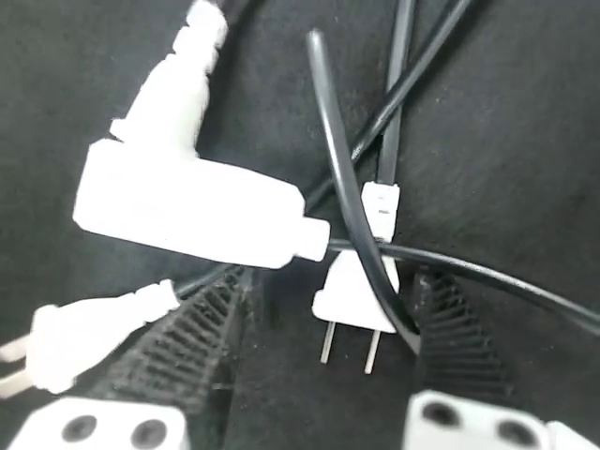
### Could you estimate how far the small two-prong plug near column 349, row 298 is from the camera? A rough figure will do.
115 mm

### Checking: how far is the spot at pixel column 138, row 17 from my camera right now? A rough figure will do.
114 mm

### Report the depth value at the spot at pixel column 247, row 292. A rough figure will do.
119 mm

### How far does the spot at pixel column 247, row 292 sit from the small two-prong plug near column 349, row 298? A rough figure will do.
28 mm

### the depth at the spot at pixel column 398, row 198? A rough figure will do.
119 mm

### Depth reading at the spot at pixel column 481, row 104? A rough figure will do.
114 mm

